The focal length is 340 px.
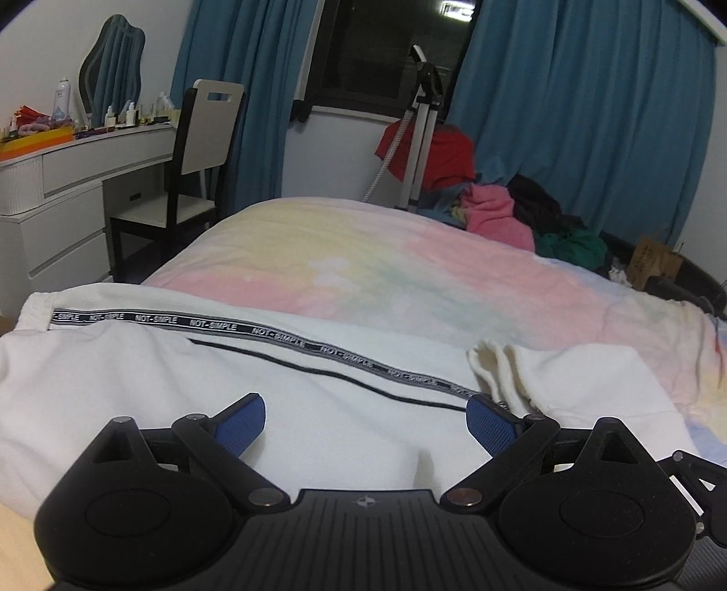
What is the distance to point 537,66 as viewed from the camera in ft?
4.12

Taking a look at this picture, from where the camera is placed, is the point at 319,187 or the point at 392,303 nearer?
the point at 392,303

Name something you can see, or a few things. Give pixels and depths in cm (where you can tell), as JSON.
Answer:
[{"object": "white dresser", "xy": [59, 191]}, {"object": "chair", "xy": [191, 164], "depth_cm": 106.9}, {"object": "pastel bedspread", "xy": [373, 268], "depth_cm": 47.4}, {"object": "tripod", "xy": [420, 132], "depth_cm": 109.2}]

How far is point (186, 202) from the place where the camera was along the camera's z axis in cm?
136.3

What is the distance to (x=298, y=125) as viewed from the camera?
65.61 inches

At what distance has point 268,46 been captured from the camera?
1.33m

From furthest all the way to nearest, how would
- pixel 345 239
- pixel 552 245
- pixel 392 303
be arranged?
1. pixel 552 245
2. pixel 345 239
3. pixel 392 303

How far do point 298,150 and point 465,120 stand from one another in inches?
36.52

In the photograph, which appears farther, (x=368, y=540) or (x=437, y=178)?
(x=437, y=178)

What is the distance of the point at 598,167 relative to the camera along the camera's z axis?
1496 mm

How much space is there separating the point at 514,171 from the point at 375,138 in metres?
0.78

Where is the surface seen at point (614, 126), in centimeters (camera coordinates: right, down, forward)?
(144.5, -111.0, 134.5)

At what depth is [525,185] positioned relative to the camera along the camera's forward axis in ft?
5.07

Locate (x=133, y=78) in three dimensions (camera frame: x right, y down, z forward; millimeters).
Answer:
(-1151, -1177, 1062)

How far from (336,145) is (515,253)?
4.605ft

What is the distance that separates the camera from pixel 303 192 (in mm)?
1863

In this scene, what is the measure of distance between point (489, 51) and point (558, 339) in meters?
1.65

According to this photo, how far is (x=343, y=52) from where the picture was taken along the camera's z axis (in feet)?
4.95
